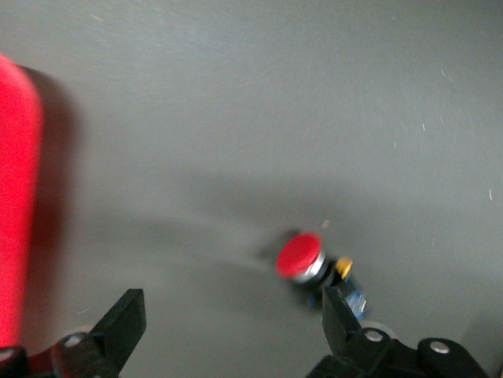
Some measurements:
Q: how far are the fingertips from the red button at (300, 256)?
I estimate 7.1 centimetres.
